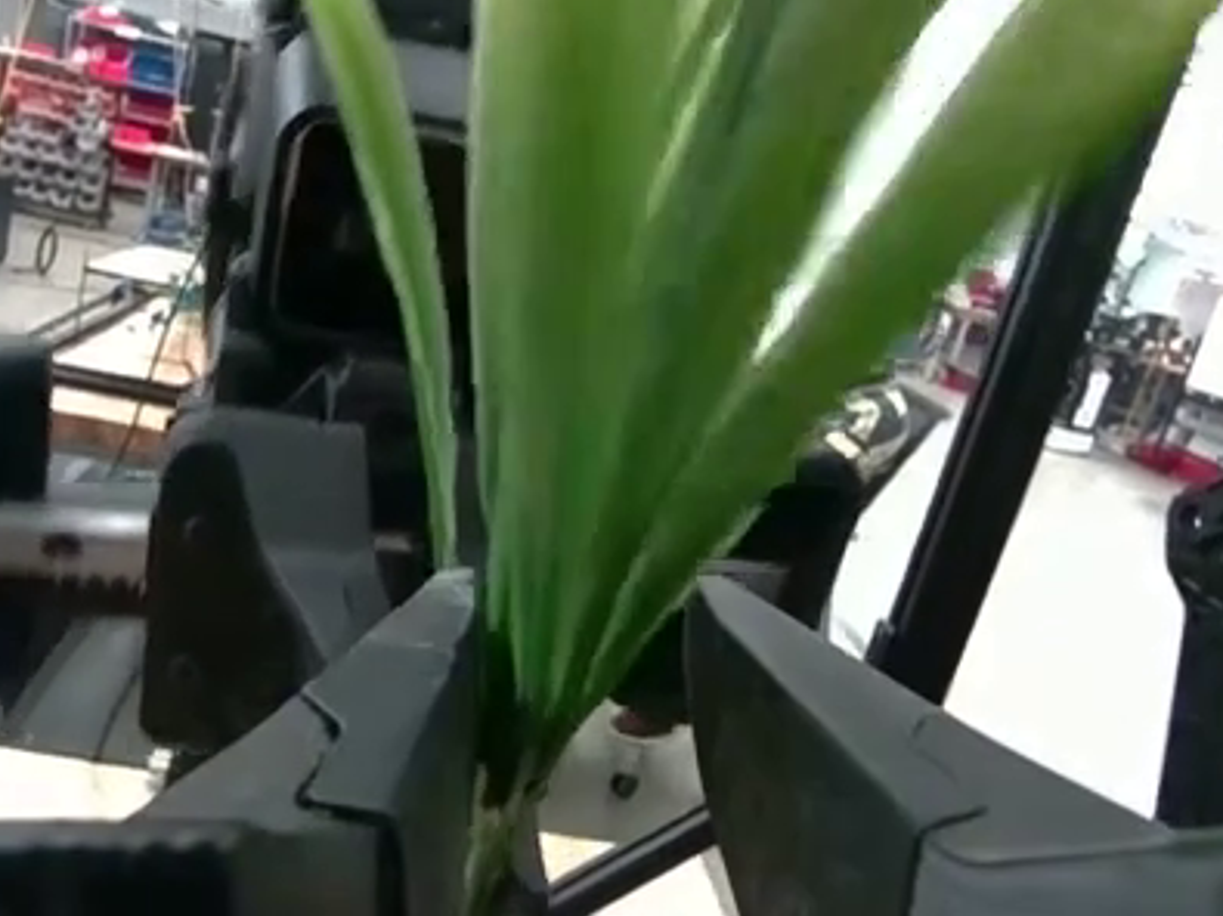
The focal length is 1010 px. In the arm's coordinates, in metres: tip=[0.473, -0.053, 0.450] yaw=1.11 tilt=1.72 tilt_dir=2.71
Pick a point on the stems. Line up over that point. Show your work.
Stems: at (546, 512)
Where the gripper would land: (531, 885)
Gap right in the image ≈ -0.010 m
Gap up in the image ≈ -0.018 m (measured in the arm's xy plane; from this camera angle, the point appears above the landing spot)
Image right, in the arm's axes = (cos(yaw), sin(yaw)) = (cos(1.11), sin(1.11)) = (0.445, 0.896)
Image up, in the arm's axes = (-sin(yaw), cos(yaw)) = (-0.896, 0.445)
Move = gap right * image right + gap up * image up = -0.010 * (0.445, 0.896) + (-0.018) * (-0.896, 0.445) = (0.012, -0.017) m
Goal = tip + move = (0.473, -0.053) + (0.012, -0.017) = (0.485, -0.070) m
Distance to move = sqrt(0.012^2 + (-0.017)^2) = 0.021 m
Lined up already (within 0.02 m)? 0.021 >= 0.02, so no
